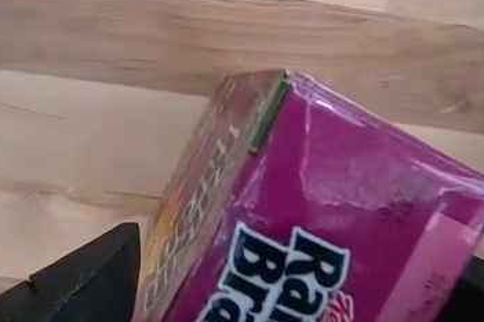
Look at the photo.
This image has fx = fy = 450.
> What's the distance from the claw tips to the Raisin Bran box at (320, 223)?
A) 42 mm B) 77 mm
A
